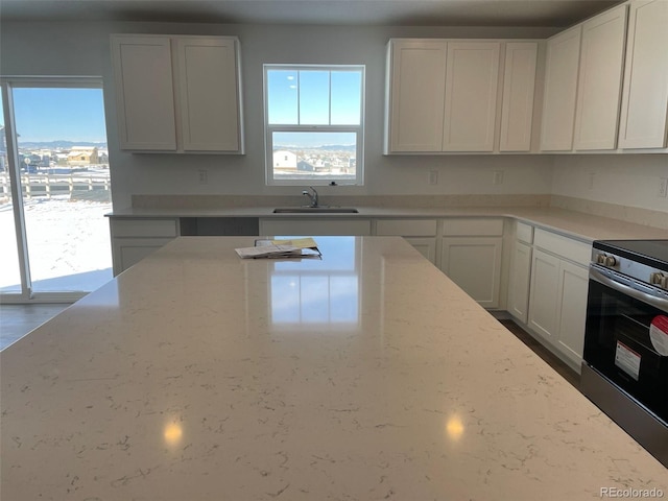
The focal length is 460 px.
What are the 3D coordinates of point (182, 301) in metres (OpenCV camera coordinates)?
(-0.46, 0.15, 1.41)

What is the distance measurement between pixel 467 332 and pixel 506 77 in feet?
10.8

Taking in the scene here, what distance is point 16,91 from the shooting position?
411 centimetres

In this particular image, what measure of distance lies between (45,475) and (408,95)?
145 inches

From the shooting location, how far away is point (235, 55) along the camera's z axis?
3695mm

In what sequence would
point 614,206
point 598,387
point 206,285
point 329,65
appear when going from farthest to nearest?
point 329,65 → point 614,206 → point 598,387 → point 206,285

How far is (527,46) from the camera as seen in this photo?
12.3 feet

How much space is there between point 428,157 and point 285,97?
55.1 inches

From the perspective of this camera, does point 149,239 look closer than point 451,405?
No

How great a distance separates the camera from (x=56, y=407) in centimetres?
80

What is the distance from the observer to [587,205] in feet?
12.3

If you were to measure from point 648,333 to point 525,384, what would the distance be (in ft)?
4.78

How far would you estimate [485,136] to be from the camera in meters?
3.87

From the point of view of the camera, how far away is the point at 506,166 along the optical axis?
4242 millimetres

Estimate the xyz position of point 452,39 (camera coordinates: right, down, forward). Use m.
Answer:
(0.96, -1.72, 3.76)

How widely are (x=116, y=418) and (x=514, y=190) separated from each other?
13.6ft

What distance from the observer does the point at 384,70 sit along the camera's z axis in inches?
159

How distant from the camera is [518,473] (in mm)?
633

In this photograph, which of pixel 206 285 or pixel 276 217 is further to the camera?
pixel 276 217

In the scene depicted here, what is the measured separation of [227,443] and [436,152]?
140 inches

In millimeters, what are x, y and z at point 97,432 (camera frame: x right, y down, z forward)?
(-371, 286, 726)

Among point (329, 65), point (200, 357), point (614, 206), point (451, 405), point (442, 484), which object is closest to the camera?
point (442, 484)

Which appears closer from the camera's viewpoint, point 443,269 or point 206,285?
point 206,285
